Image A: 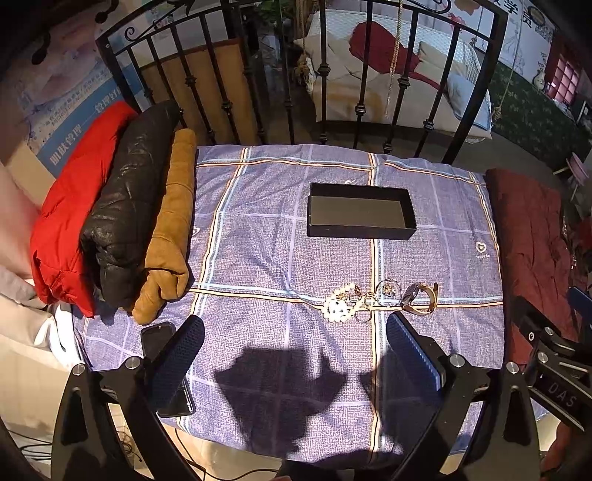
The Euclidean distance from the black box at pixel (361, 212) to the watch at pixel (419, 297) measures 20.0 centimeters.
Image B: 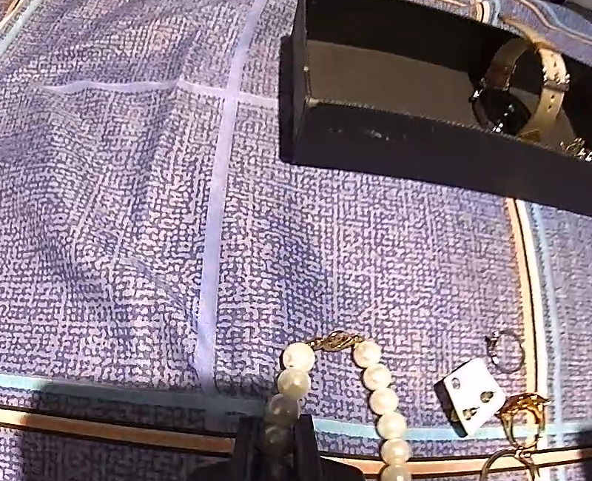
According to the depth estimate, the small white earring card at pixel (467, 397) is 16.8 centimeters from the camera.
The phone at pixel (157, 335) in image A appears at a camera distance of 32.7 centimeters.
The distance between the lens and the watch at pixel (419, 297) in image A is 35.3 centimeters.
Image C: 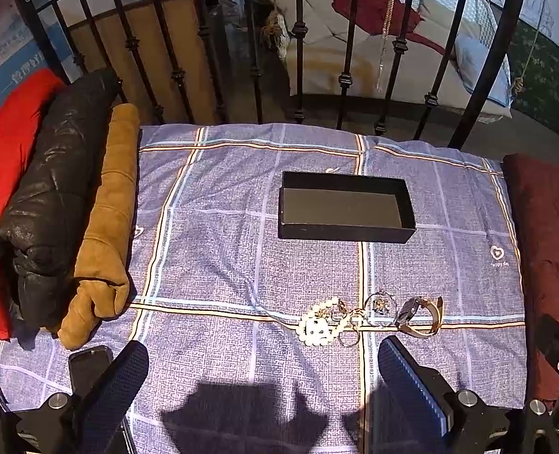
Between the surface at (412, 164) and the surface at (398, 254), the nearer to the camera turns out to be the surface at (398, 254).
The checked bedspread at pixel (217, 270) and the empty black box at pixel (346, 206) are 22.4 centimeters apart.
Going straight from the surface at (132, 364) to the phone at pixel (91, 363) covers 32.1 centimeters.
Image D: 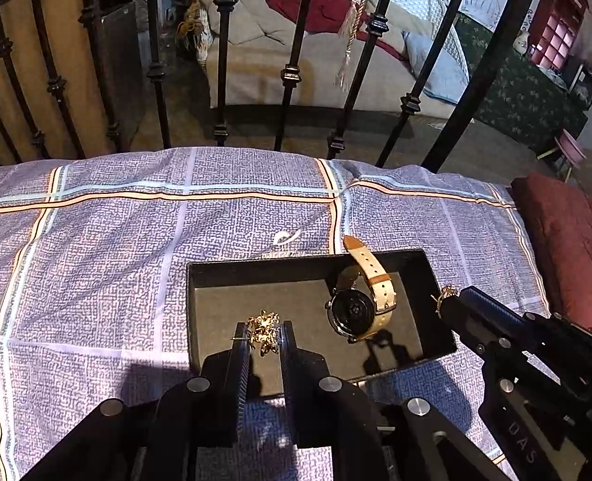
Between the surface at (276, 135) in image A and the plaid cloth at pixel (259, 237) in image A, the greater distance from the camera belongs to the surface at (276, 135) in image A.
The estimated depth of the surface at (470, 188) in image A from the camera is 43.8 centimeters.
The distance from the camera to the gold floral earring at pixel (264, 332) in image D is 12.6 centimeters.
